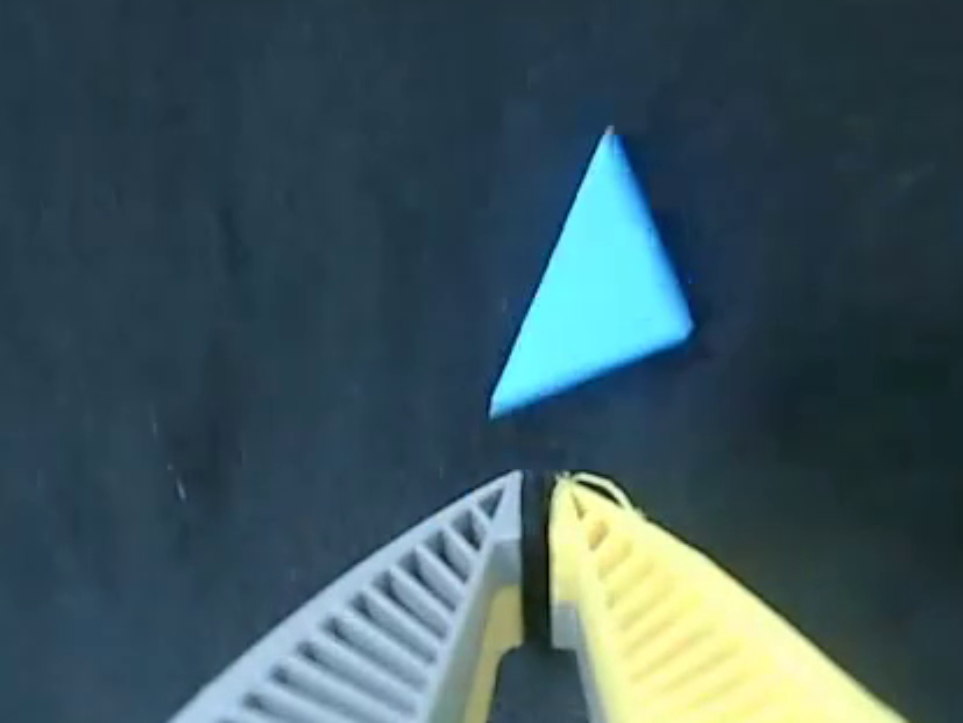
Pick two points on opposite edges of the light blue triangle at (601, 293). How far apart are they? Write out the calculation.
Real size ≈ 2.5 cm
Edges: (546, 269), (691, 332)
Apparent size = √((691 − 546)² + (332 − 269)²) = 158 px
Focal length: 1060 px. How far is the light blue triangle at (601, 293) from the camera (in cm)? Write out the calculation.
Depth = focal length × real size / apparent size = 1060 × 2.5 / 158 = 16.8 cm
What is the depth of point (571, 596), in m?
0.116
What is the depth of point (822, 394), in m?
0.165
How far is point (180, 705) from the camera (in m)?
0.182
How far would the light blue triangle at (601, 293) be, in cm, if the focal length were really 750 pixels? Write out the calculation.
Depth = focal length × real size / apparent size = 750 × 2.5 / 158 = 11.9 cm
